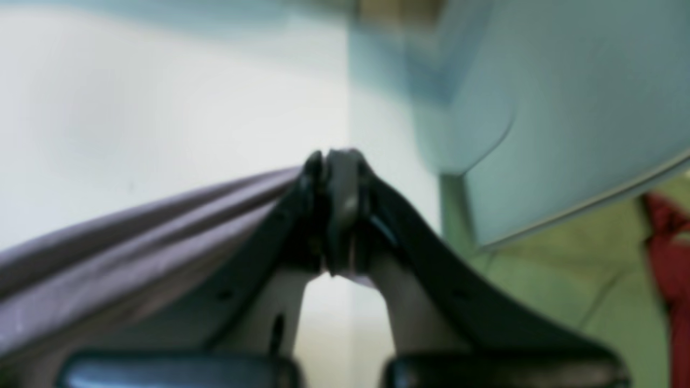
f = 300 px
Q1. What is the depth value of pixel 327,111?
A1. 395 millimeters.

Q2. Report the depth value at pixel 499,255.
A2. 379 millimeters.

Q3. How much deeper does pixel 39,125 sit in the image than pixel 655,73?
A3. 83 millimeters.

Q4. How far does the camera sit from pixel 176,175?
A4. 304 millimeters.

Q5. Figure out whether pixel 395,58 or pixel 633,156 is nearer the camera.
A5. Pixel 633,156.

Q6. What's the distance between pixel 499,255 and pixel 633,156?
A6. 199 millimeters.

